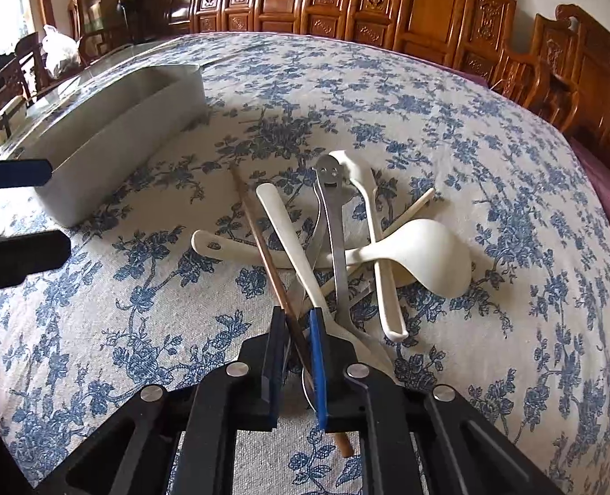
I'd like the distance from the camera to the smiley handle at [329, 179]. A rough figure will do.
17 cm

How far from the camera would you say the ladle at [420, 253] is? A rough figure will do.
14 cm

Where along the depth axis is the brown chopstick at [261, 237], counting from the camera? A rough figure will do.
17 cm

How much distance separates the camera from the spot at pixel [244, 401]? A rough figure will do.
7 cm

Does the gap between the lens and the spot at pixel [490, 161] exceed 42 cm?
No

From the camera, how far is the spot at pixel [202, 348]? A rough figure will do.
13 cm

